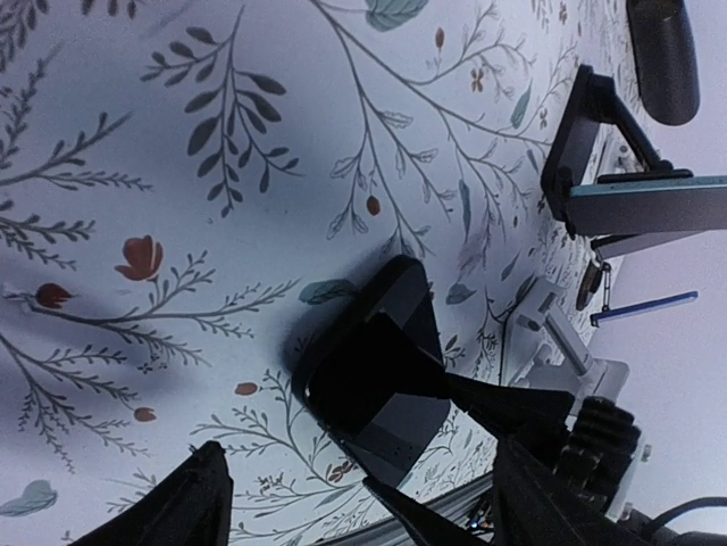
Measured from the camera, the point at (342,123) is 115 millimeters away.
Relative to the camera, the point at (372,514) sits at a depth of 243 millimeters.
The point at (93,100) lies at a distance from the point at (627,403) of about 938 millimeters.
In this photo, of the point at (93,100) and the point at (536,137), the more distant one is the point at (536,137).
